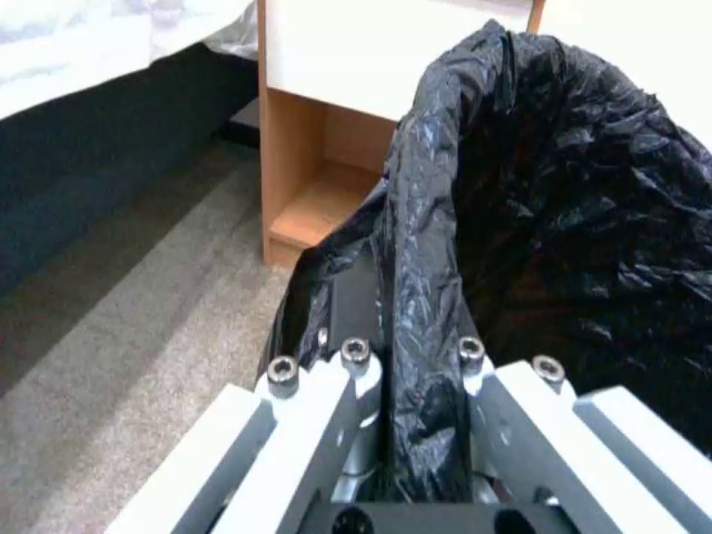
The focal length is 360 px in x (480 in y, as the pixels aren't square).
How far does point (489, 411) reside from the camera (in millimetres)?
85

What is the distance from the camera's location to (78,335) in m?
0.594

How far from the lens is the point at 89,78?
0.333 metres

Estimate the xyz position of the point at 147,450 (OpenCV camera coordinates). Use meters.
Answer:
(-0.282, 0.188, 0.488)

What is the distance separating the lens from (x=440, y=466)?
8.3cm

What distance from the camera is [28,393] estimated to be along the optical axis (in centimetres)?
52.1

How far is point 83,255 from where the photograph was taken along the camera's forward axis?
2.332ft

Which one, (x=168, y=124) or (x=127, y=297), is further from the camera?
(x=127, y=297)

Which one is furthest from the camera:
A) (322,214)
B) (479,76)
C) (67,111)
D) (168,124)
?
(322,214)

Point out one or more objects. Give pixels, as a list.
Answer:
- black bag (564, 193)

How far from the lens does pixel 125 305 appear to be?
2.114 feet

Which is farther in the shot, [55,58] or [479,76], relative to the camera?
[55,58]

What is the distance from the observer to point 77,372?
0.551m

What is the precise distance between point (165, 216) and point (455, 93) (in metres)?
0.827

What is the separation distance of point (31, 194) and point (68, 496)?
0.279 meters

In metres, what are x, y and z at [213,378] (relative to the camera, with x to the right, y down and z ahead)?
(-0.223, 0.132, 0.568)

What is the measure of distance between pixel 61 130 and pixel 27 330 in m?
0.354

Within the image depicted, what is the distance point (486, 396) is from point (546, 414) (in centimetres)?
1.6
